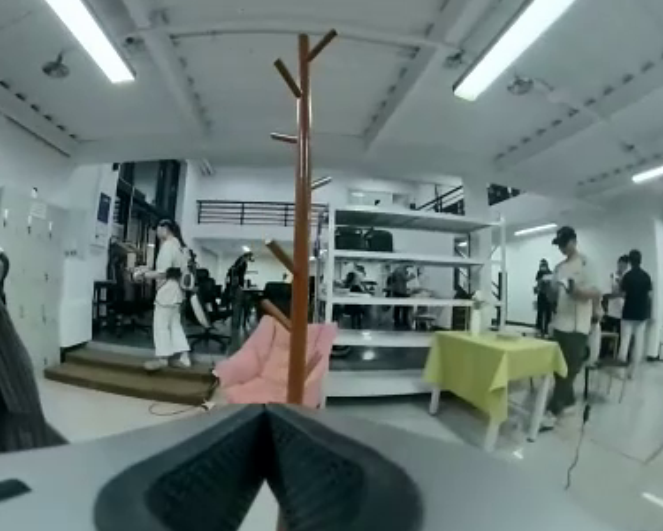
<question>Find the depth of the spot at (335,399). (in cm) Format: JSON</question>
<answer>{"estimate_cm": 246.2}</answer>
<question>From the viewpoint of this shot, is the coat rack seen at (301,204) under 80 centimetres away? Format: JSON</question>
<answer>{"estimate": true}</answer>
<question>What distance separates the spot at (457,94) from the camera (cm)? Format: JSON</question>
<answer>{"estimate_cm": 172.4}</answer>
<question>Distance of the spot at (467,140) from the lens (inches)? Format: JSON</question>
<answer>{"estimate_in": 117.6}</answer>
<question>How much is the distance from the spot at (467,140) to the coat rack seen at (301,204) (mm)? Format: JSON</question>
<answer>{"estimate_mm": 3307}</answer>
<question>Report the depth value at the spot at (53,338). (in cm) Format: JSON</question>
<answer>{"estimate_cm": 177.1}</answer>
